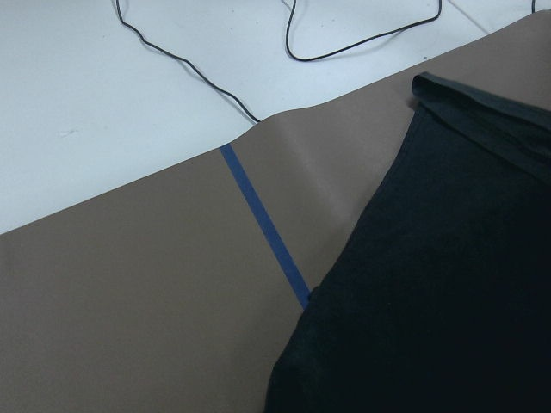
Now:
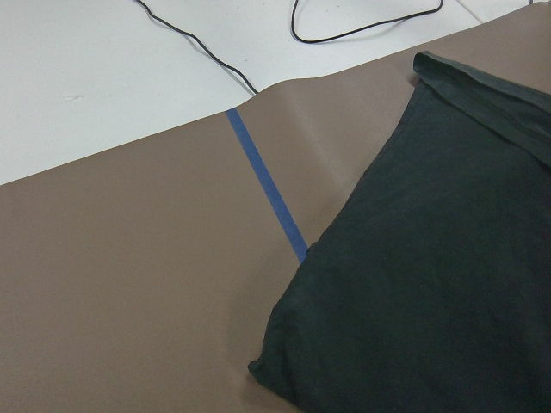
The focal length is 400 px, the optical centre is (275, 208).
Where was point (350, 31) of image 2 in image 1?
[347, 46]
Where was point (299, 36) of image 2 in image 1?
[294, 55]
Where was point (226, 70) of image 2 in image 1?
[222, 96]
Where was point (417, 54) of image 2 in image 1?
[415, 76]
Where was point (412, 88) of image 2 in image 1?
[412, 112]
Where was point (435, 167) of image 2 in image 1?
[439, 199]
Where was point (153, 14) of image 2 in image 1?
[146, 40]
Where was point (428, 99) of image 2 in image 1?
[429, 124]
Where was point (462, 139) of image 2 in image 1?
[466, 167]
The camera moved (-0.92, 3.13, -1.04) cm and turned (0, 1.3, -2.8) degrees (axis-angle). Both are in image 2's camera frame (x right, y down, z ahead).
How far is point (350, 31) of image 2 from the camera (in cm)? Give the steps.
Same point in image 1: (347, 46)
Lens distortion: small
Without the rotation = (347, 46) rotated by (0, -1.3, 2.8) degrees = (345, 50)
Shift in y = 50 - 31 = 19 px
Pixels from centre = 50 - 208 = -158 px
Depth = (focal length * move down - pixels from centre * move ahead) / shift = (400 * 3.13 - (-158) * (-1.04)) / 19 = (1252 - 164.32) / 19 = 1087.68 / 19 = 57.2 cm
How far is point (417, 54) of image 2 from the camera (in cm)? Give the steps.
Same point in image 1: (415, 76)
Lens distortion: small
Without the rotation = (415, 76) rotated by (0, -1.3, 2.8) degrees = (411, 84)
Shift in y = 84 - 54 = 30 px
Pixels from centre = 84 - 208 = -124 px
Depth = (focal length * move down - pixels from centre * move ahead) / shift = (400 * 3.13 - (-124) * (-1.04)) / 30 = (1252 - 128.96) / 30 = 1123.04 / 30 = 37.4 cm
